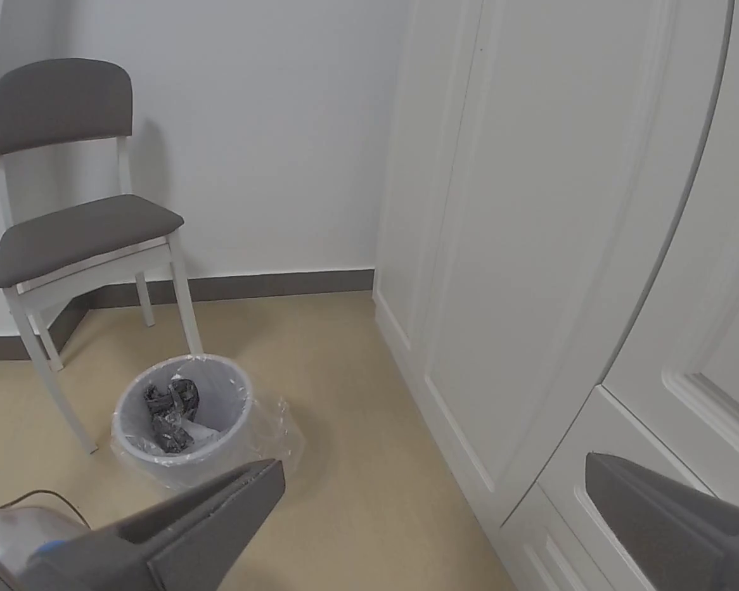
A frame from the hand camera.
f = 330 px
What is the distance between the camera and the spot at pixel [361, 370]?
Approx. 93.8 centimetres.

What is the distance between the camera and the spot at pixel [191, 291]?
Approx. 114.4 centimetres.

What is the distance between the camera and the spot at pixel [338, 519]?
Approx. 56.0 centimetres.

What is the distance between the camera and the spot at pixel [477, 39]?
Approx. 43.3 centimetres.

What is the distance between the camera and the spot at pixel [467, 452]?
Approx. 54.7 centimetres.

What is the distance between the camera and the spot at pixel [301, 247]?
Approx. 118.7 centimetres.

